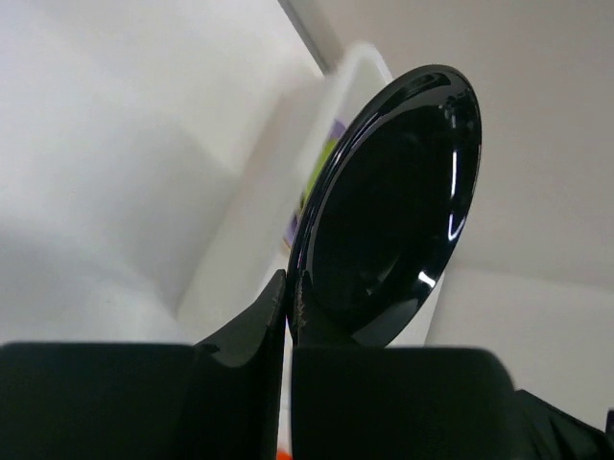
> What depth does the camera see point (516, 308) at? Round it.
approx. 91 cm
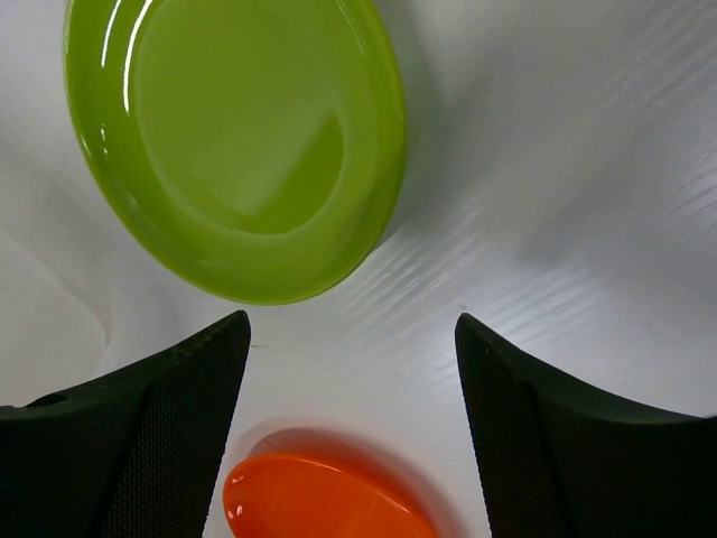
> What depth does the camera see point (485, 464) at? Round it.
approx. 11 cm
